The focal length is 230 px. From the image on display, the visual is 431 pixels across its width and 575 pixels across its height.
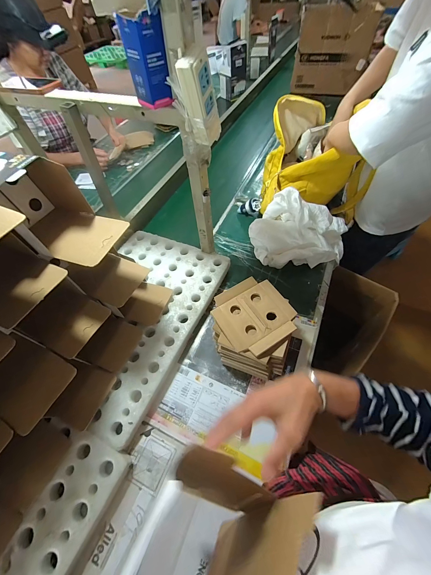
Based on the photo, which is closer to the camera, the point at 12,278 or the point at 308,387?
the point at 308,387

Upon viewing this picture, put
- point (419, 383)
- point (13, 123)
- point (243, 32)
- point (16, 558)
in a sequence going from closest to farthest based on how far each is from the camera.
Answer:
point (16, 558) < point (13, 123) < point (419, 383) < point (243, 32)

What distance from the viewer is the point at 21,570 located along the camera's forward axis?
1.270ft

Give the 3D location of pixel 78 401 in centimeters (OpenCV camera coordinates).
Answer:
(-31.3, 26.0, 53.2)

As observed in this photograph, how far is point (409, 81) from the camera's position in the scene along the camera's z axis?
1.244 ft

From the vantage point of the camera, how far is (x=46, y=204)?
513 millimetres

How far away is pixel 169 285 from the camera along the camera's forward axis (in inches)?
27.07

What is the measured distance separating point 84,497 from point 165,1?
821 mm

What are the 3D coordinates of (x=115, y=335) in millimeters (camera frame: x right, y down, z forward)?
(-267, 127, 620)

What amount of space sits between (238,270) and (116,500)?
0.61 m

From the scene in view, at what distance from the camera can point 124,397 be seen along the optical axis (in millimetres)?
527

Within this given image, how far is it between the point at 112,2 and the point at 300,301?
692mm

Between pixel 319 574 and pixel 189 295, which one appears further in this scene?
pixel 189 295

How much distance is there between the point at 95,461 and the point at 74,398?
143 millimetres

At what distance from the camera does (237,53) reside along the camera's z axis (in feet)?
4.32

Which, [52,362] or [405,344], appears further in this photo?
[405,344]

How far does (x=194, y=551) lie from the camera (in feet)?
1.36

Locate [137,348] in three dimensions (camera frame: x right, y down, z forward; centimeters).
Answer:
(-19.8, 15.6, 59.2)

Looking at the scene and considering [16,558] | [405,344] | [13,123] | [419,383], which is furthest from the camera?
[405,344]

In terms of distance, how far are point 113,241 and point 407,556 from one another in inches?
20.53

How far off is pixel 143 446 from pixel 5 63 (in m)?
1.51

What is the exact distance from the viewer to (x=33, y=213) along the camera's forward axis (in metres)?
0.50

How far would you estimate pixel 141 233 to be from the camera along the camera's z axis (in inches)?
32.68
